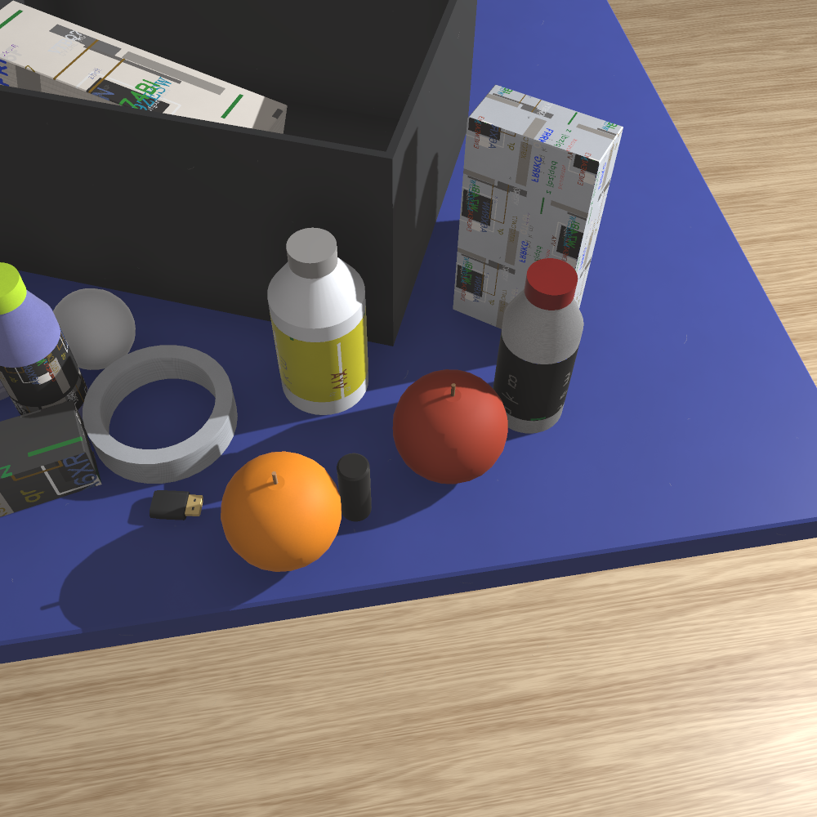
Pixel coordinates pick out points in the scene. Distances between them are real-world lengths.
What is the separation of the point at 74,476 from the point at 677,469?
392mm

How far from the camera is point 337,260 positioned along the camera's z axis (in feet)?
1.79

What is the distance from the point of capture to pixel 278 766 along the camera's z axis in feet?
4.12

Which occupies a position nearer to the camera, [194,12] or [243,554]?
[243,554]

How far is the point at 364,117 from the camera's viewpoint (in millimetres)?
818

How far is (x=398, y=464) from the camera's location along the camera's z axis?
1.988 feet

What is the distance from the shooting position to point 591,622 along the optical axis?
1.39 m

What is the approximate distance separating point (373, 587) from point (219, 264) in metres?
0.25

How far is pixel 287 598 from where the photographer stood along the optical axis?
1.803 feet

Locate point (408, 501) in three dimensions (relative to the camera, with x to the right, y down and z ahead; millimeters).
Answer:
(0, 60, 590)

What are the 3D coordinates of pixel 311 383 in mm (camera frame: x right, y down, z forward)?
(-64, -16, 600)

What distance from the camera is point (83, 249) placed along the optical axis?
66.5 centimetres

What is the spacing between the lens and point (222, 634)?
1.37 metres

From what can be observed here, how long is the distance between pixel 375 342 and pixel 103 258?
0.21 meters

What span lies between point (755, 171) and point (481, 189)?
163.5 centimetres

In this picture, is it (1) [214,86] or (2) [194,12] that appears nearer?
(1) [214,86]

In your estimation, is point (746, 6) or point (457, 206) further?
point (746, 6)
